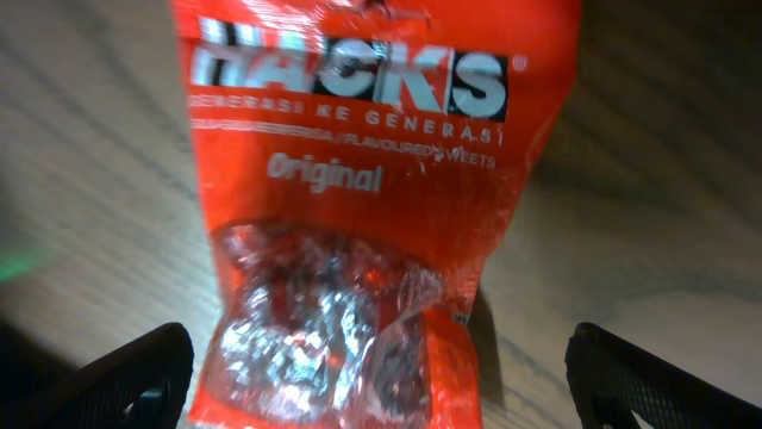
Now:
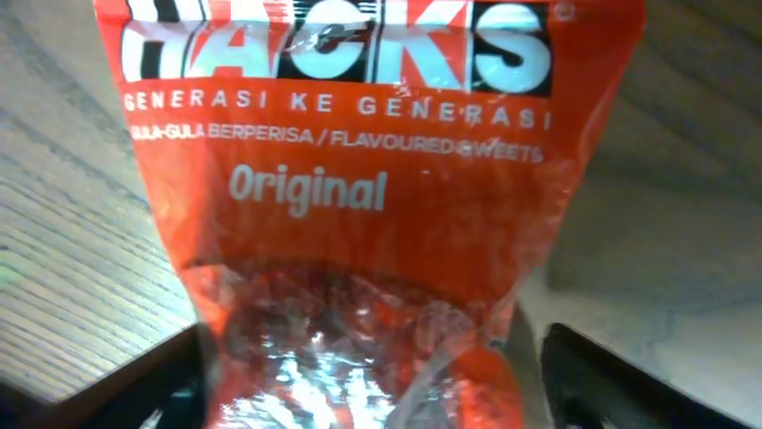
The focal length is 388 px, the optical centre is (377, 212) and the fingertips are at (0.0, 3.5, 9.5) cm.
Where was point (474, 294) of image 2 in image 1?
[442, 262]
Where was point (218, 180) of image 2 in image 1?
[259, 163]
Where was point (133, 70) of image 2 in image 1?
[200, 78]
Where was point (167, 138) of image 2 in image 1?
[221, 130]
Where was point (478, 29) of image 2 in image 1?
[457, 70]
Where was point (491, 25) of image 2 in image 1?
[467, 69]
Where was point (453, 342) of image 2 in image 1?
[424, 296]
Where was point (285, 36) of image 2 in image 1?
[316, 63]
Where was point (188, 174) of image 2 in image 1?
[236, 157]
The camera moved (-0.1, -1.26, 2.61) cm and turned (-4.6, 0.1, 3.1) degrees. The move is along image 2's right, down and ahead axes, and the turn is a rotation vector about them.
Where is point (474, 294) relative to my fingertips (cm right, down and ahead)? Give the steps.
Match in image 1: (442, 262)
Lens distortion: small
Corrected for the turn = (442, 262) rotated by (4.6, -0.1, -3.1) degrees = (443, 227)
Shift in y = 227 - 294 = -67 px
Pixels from centre = 227 - 212 = 15 px
Depth = (focal length * move down - pixels from centre * move ahead) / shift = (388 * (-1.26) - 15 * 2.61) / (-67) = (-488.88 - 39.15) / (-67) = -528.03 / (-67) = 7.9 cm
Right of the camera = (x - centre x) * depth / focal length = (474 - 377) * 7.9 / 388 = 2.0 cm
Down from the camera = (y - centre y) * depth / focal length = (294 - 212) * 7.9 / 388 = 1.7 cm
From the fingertips = (right, down, depth) - fingertips = (2.0, 1.7, 7.9) - (0.0, 3.5, 9.5) = (2.0, -1.8, -1.6) cm
If I closed now, would that point be between the fingertips? no
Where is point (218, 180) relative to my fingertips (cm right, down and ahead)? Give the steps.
Match in image 1: (259, 163)
Lens distortion: small
Corrected for the turn = (259, 163) rotated by (4.6, -0.1, -3.1) degrees = (253, 138)
Shift in y = 138 - 180 = -42 px
Pixels from centre = 138 - 212 = -74 px
Depth = (focal length * move down - pixels from centre * move ahead) / shift = (388 * (-1.26) - (-74) * 2.61) / (-42) = (-488.88 - (-193.14)) / (-42) = -295.74 / (-42) = 7.0 cm
Right of the camera = (x - centre x) * depth / focal length = (218 - 377) * 7.0 / 388 = -2.9 cm
Down from the camera = (y - centre y) * depth / focal length = (180 - 212) * 7.0 / 388 = -0.6 cm
From the fingertips = (right, down, depth) - fingertips = (-2.9, -0.6, 7.0) - (0.0, 3.5, 9.5) = (-2.9, -4.1, -2.5) cm
If I closed now, would that point be between the fingertips? no
